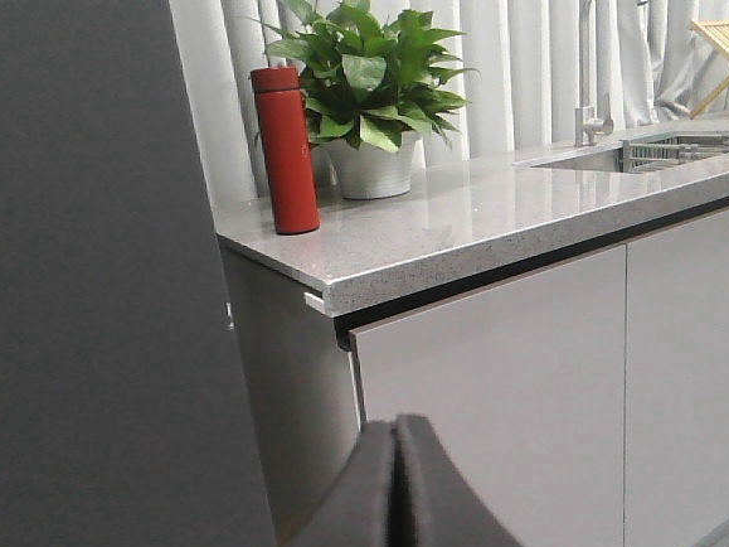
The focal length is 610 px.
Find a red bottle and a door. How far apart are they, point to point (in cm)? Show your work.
Red bottle: at (285, 151), depth ≈ 84.9 cm
Door: at (103, 316), depth ≈ 52.9 cm
Gap across the image ≈ 23.3 cm
Depth gap = 84.9 - 52.9 = 32.0 cm
Straight-line distance = √(gap across the image² + depth gap²) = √(23.3² + 32.0²) = 39.6 cm
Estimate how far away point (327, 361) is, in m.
0.746
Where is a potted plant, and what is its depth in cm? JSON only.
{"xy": [368, 88], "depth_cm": 94.3}
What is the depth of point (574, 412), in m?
0.938
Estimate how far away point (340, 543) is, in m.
0.074
